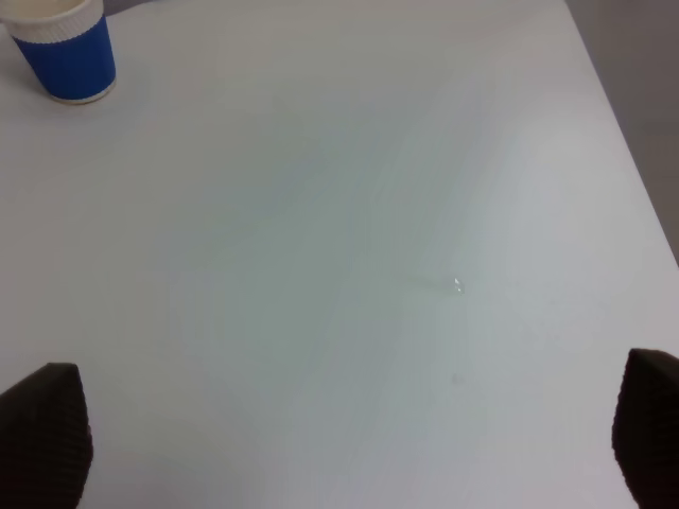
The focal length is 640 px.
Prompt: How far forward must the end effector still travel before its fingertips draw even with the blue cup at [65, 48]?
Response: About 0.392 metres along the axis.

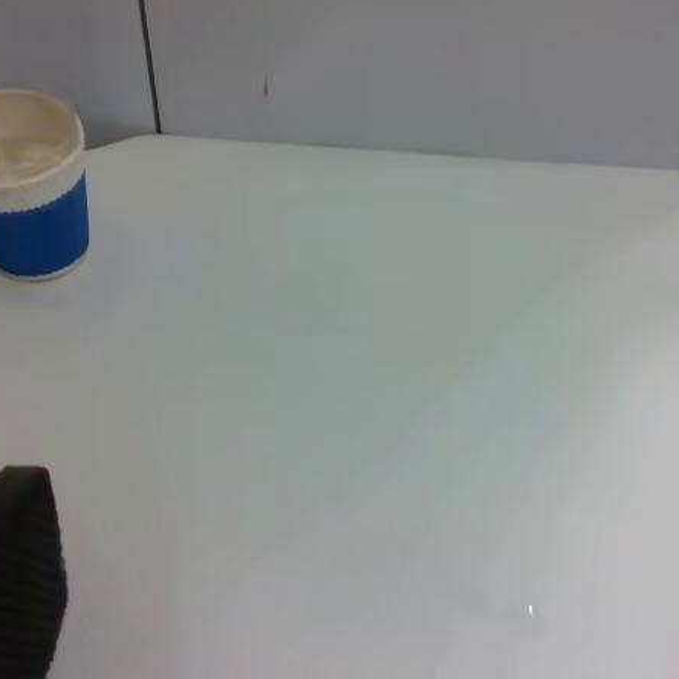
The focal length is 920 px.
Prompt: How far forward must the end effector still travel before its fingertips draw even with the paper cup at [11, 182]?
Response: About 0.359 metres along the axis.

